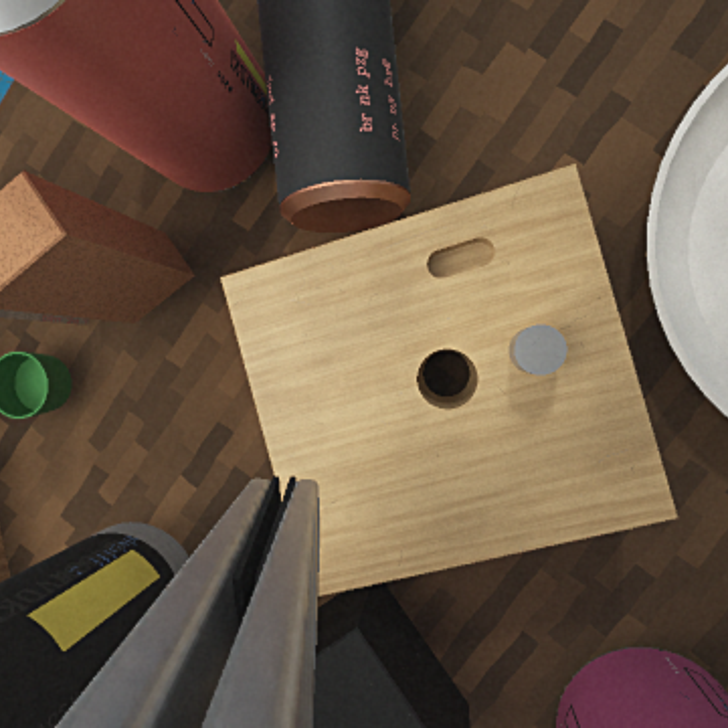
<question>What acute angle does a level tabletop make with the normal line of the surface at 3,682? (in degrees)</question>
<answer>0</answer>
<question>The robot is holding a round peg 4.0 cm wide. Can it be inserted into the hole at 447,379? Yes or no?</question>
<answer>no</answer>
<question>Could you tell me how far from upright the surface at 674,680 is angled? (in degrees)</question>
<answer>0</answer>
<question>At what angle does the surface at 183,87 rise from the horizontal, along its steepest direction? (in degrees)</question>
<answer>90</answer>
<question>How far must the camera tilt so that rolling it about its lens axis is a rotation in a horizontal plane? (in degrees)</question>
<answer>9</answer>
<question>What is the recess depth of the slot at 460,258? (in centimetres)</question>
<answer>0.8</answer>
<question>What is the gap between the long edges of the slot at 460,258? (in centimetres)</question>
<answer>1.0</answer>
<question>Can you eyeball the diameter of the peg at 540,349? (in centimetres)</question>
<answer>1.6</answer>
